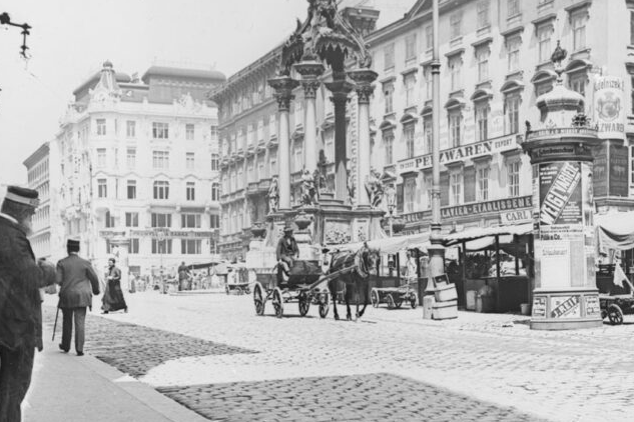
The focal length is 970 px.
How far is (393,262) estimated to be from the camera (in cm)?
4253

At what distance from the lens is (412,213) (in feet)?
186

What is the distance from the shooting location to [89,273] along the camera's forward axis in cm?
1477

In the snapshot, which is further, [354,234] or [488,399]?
[354,234]

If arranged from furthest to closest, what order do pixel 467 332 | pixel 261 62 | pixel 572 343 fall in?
pixel 261 62, pixel 467 332, pixel 572 343

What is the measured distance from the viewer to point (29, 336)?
6.43 meters

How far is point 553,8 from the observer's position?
45795mm

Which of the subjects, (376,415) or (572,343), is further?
(572,343)

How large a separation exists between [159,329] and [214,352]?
6.66 m

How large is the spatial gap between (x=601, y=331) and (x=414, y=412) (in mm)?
11204

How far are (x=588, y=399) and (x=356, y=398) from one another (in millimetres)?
2233

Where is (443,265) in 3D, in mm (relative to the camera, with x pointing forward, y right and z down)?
(24130, 3151, 1363)

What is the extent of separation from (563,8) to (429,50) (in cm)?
1179

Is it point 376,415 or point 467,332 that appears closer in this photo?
point 376,415

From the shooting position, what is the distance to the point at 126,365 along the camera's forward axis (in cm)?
1314

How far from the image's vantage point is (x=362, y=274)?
2289 cm

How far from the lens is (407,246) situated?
3146cm

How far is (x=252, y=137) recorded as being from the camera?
259 ft

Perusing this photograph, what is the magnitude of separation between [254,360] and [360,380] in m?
2.94

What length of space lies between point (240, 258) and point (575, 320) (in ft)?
190

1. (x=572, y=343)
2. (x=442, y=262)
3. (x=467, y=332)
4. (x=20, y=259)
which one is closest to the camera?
(x=20, y=259)

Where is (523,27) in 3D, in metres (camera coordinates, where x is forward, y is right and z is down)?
(47.67, 10.20, -9.08)

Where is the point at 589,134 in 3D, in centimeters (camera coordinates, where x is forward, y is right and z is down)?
(1910, 539, -152)
